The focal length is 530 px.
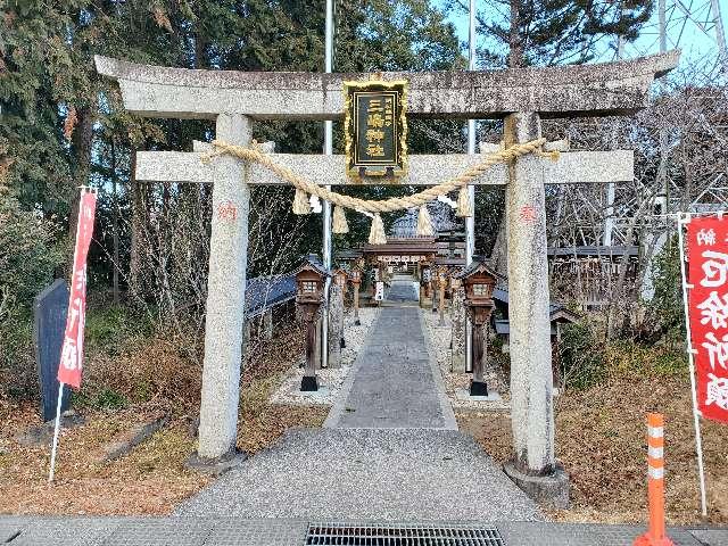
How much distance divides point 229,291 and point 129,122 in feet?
31.0

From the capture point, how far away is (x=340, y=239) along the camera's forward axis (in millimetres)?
19969

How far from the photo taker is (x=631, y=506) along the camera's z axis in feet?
16.6

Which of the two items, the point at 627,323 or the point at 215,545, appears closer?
the point at 215,545

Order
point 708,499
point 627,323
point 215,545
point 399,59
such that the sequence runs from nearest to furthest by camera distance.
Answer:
point 215,545, point 708,499, point 627,323, point 399,59

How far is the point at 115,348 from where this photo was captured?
10.4m

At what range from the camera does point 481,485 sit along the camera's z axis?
514 centimetres

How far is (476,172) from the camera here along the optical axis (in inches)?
202

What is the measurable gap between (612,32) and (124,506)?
1745 cm

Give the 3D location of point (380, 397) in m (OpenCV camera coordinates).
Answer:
(0.30, 2.27, 9.62)

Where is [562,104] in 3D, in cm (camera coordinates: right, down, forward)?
(195, -166, 519)

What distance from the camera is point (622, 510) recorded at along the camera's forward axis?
4922 millimetres

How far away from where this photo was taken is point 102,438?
6582 mm

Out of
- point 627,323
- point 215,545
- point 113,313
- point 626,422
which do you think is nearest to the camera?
point 215,545

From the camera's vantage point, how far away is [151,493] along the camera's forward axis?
4812 mm

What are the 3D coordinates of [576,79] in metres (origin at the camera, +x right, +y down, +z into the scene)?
(2.08, -1.91, 5.19)

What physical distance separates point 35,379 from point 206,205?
4.30m

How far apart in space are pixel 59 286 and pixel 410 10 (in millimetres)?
15020

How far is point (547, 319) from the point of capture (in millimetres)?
5168

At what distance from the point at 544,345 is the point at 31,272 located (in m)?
9.52

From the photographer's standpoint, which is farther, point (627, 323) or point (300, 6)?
point (300, 6)

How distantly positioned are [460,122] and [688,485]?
15.3 meters

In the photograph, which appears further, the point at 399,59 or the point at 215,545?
the point at 399,59
